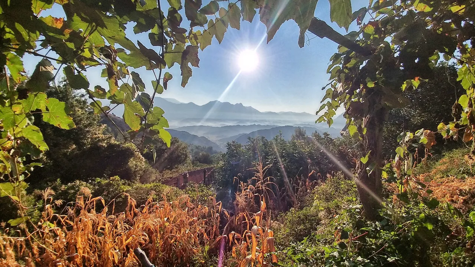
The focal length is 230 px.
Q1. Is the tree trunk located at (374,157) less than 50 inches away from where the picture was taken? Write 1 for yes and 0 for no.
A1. 0

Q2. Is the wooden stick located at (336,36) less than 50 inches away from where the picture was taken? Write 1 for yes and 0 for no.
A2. 0

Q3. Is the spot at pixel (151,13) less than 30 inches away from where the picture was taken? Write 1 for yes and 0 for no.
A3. 0

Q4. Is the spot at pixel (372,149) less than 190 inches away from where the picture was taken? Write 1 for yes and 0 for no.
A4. 1

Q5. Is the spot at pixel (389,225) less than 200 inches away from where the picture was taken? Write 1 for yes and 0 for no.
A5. 1

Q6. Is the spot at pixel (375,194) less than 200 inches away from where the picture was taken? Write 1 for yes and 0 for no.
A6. 1

